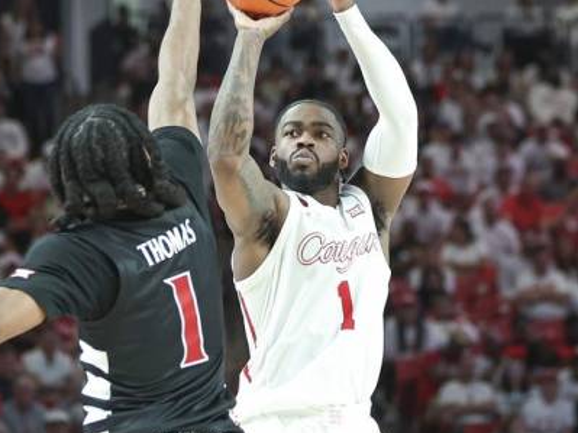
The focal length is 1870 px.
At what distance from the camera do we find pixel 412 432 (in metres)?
15.3

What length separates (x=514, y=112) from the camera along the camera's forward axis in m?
21.0

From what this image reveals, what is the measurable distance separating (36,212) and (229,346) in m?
3.53

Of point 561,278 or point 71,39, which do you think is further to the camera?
point 71,39

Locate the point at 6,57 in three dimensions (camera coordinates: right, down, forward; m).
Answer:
(-3.25, -1.83, 21.47)

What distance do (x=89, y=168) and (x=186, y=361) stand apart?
1.91 feet

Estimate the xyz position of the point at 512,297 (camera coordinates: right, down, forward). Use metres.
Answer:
(2.05, 0.75, 17.24)

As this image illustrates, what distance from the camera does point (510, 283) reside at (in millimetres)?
17763

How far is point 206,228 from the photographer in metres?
5.13

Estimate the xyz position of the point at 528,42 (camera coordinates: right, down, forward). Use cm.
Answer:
(296, -215, 2332)

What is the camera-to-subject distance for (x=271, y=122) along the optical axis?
20242 millimetres

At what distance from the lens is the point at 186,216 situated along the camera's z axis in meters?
5.05

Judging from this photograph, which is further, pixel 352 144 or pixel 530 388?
pixel 352 144

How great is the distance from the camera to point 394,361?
15.6 metres

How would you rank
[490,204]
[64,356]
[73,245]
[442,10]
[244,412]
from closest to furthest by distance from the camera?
1. [73,245]
2. [244,412]
3. [64,356]
4. [490,204]
5. [442,10]

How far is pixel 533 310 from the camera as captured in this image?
56.0ft

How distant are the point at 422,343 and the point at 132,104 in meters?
5.37

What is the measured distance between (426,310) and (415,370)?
0.99 m

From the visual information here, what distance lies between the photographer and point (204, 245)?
506 centimetres

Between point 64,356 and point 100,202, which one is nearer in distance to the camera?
point 100,202

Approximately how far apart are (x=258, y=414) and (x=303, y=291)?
44 cm

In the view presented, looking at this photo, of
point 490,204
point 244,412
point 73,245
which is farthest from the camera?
point 490,204

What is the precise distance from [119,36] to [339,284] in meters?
15.9
